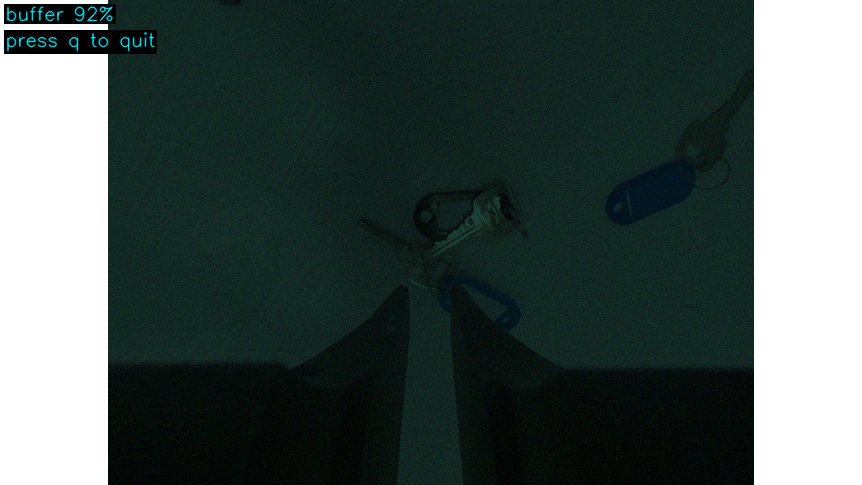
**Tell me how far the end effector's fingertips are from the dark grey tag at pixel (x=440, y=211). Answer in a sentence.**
The gap between the jaw tips and the dark grey tag at pixel (x=440, y=211) is about 4.8 cm.

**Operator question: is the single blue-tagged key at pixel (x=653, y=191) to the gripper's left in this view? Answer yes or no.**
No.

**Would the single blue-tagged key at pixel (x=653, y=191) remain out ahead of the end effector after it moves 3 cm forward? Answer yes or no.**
Yes.

